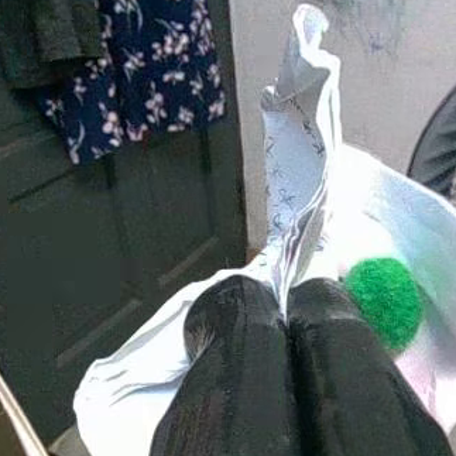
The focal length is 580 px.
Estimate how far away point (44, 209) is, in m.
1.026
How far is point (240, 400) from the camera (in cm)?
6.4
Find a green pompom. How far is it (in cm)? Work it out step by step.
Location: (381, 287)
Edge pixels: (364, 260), (414, 337)
Size in the image = √((414 − 364)² + (337 − 260)²) = 92 px
Actual size ≈ 1.9 cm
Distance = focal length × actual size ÷ size in the image = 580 × 1.9 ÷ 92 = 12.0 cm
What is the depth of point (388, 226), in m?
0.126
